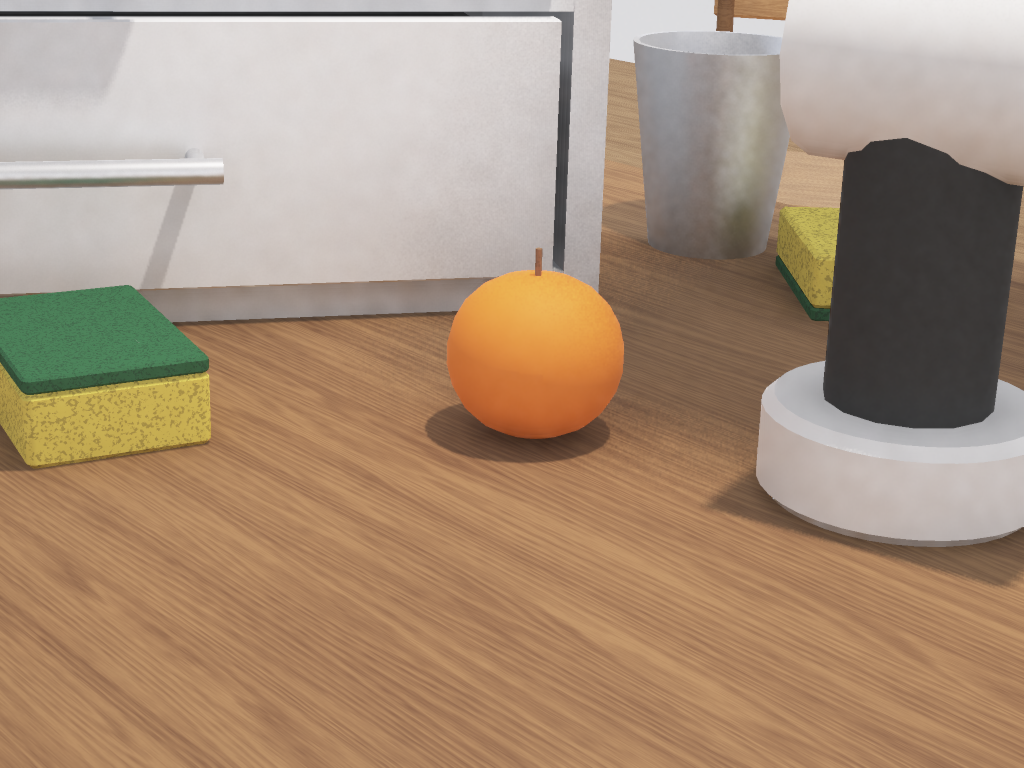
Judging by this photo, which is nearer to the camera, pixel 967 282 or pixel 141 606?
pixel 141 606

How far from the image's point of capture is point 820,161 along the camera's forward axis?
2.83 meters

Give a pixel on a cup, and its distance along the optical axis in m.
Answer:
(710,140), 0.866 m

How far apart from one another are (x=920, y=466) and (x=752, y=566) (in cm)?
6.3

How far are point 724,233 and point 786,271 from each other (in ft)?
0.16

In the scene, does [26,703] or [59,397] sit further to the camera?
[59,397]

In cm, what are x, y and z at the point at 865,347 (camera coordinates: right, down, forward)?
(11.7, -1.2, 56.1)

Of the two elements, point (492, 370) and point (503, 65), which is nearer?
point (492, 370)

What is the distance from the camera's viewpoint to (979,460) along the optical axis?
54.4 cm

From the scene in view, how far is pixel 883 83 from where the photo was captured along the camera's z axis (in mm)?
525

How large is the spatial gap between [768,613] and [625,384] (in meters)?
0.21

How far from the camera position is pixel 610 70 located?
21.977 ft

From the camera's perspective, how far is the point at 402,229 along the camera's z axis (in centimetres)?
76.1

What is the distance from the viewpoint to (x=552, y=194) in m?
0.77

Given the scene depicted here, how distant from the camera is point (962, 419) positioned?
56.3 cm

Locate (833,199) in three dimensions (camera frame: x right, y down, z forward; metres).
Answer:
(0.486, -0.279, 2.565)

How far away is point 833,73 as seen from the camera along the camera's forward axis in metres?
0.53

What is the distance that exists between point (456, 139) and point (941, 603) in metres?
0.33
